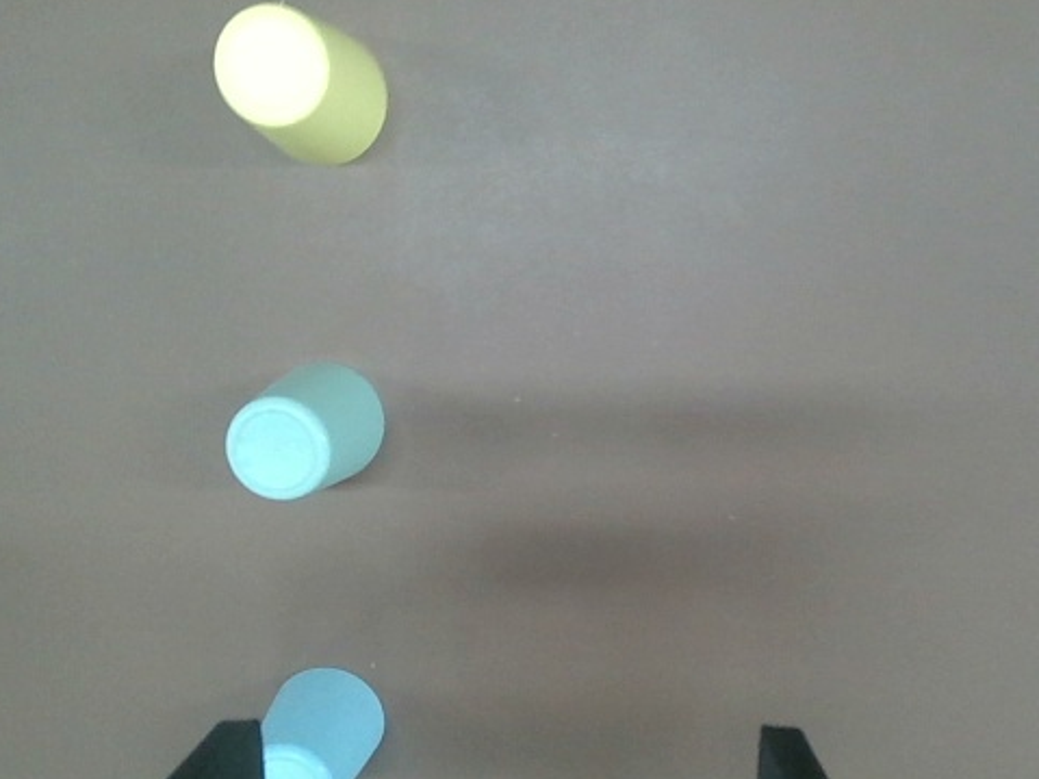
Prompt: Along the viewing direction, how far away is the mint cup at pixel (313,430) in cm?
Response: 43.9 cm

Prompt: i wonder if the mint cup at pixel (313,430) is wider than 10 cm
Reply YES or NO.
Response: NO

